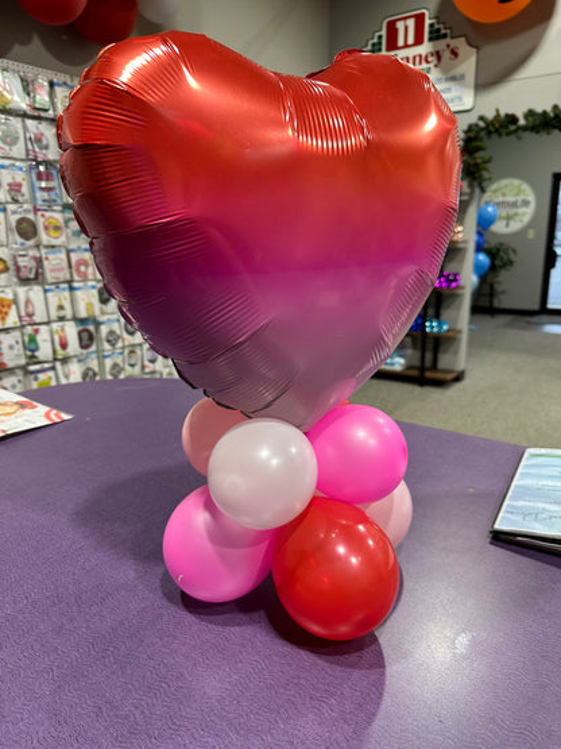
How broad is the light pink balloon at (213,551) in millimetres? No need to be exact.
Around 121 mm.
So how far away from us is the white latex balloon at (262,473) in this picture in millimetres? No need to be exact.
Around 699 mm.
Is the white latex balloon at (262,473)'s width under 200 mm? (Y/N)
Y.
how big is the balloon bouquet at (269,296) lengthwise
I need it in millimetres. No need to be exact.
Around 593 mm.
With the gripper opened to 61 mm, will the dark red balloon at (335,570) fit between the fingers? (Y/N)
N.
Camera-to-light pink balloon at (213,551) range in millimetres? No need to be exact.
Around 771 mm.
